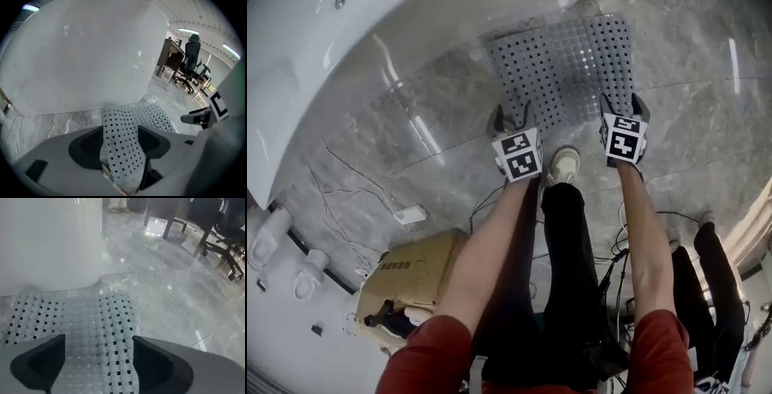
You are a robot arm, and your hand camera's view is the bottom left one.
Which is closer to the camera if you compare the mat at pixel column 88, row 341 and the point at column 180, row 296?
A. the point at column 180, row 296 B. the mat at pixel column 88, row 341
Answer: B
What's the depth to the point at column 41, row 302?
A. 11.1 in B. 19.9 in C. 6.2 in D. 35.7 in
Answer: A
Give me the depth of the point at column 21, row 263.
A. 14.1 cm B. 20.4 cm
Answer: B
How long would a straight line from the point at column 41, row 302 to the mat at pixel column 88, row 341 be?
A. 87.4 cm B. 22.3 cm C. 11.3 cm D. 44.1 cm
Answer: B
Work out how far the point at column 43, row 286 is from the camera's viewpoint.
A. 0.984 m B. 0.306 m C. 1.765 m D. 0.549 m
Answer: B
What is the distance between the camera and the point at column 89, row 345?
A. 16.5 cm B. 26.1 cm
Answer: B
